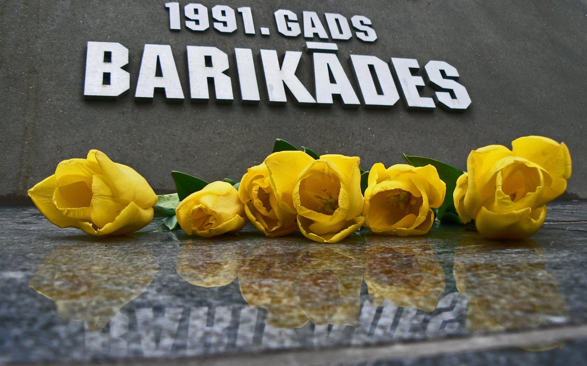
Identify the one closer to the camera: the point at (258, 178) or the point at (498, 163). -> Pretty sure it's the point at (498, 163).
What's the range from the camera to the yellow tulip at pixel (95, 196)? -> Maybe 30.6cm.
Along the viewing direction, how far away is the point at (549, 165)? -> The depth is 27.9cm.
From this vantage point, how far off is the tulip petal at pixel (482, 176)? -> Around 28.5cm.
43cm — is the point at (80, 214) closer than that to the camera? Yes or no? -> yes
